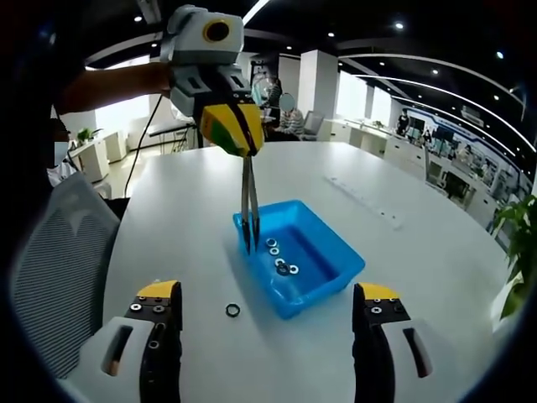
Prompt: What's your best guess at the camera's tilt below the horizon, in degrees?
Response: 32°.

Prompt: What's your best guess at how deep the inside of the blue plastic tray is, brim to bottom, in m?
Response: 0.051 m.

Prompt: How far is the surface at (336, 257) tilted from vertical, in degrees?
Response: 9°.

